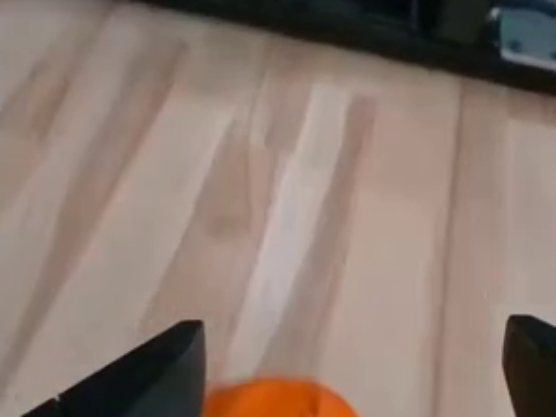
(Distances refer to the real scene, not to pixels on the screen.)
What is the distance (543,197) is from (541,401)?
305 mm

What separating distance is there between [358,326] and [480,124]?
183 mm

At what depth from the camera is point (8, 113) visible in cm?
37.9

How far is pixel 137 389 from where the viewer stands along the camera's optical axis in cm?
7.6

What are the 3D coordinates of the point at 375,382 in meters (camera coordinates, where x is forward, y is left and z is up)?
(0.280, -0.046, -0.081)

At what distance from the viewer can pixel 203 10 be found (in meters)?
0.46

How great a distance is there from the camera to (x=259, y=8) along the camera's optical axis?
448mm

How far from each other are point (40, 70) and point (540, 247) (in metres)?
0.33

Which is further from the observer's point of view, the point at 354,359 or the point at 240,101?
the point at 240,101

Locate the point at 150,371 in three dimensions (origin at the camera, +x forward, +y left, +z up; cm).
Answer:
(8.3, 1.7, -2.2)

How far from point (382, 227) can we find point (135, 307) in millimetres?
140

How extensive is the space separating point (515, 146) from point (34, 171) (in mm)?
294

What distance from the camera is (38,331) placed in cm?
28.5

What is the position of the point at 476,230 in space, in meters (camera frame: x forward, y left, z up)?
(0.344, -0.113, -0.013)

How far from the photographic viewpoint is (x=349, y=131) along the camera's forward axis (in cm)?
39.2

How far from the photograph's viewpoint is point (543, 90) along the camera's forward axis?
0.43 meters

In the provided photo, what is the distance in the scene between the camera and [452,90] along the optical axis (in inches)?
16.83

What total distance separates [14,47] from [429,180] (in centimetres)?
28.5

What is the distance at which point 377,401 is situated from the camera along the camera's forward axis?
0.896 feet

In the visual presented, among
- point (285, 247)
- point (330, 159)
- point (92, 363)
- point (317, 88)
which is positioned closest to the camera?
point (92, 363)

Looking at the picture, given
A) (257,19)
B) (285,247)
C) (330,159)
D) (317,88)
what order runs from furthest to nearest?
(257,19) > (317,88) > (330,159) > (285,247)

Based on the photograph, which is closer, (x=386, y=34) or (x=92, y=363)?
(x=92, y=363)
